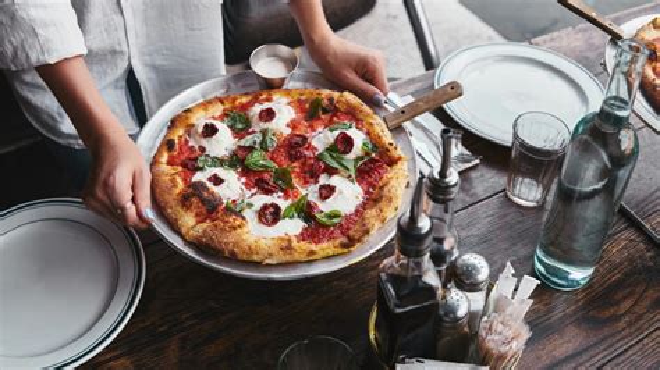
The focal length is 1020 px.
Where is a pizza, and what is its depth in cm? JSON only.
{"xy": [279, 175], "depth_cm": 131.9}
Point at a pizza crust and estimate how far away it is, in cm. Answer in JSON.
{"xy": [236, 226], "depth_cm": 124.3}
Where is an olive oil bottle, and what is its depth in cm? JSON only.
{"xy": [408, 290], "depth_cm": 103.4}
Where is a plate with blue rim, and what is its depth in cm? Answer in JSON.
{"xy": [515, 86], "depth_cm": 147.7}
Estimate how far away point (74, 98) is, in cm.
129.6
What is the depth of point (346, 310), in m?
1.204
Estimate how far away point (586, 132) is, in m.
1.120
